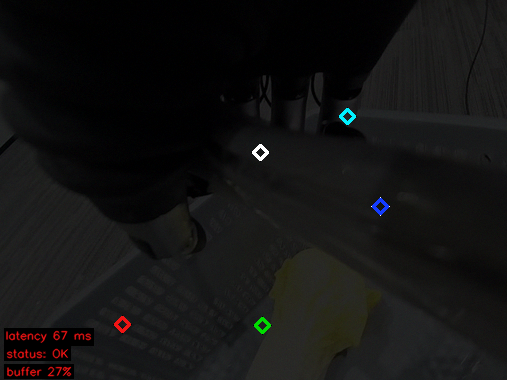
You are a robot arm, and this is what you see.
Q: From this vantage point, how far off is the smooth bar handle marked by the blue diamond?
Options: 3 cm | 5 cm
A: 5 cm
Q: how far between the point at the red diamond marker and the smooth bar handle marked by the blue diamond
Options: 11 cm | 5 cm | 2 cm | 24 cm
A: 24 cm
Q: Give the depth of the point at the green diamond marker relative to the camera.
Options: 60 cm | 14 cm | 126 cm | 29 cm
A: 29 cm
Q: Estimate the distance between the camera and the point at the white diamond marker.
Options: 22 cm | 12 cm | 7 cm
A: 7 cm
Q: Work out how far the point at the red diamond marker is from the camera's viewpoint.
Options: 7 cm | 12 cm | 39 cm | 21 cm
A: 21 cm
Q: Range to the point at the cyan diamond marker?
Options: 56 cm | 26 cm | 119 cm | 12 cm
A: 12 cm
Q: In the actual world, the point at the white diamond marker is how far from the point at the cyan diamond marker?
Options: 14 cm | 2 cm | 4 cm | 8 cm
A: 8 cm
